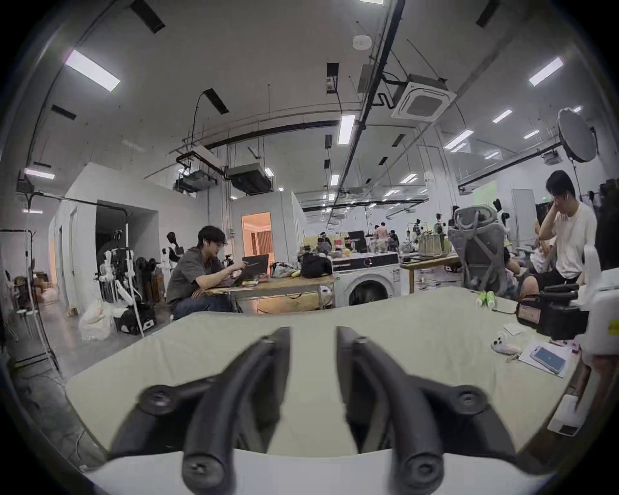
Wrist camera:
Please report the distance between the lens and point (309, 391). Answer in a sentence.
Point (309, 391) sits about 1.4 ft away.

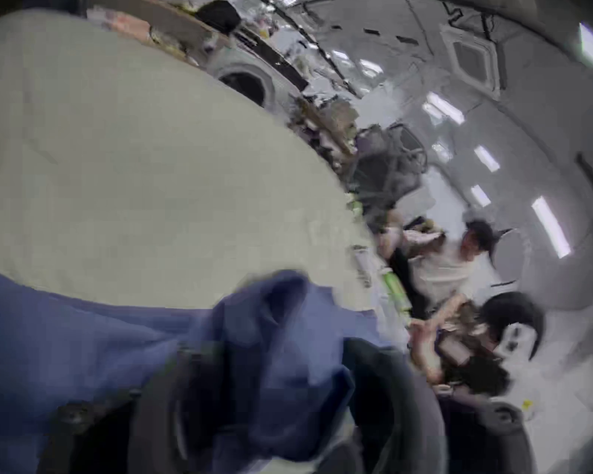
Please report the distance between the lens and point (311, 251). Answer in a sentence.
Point (311, 251) sits about 1.2 ft away.

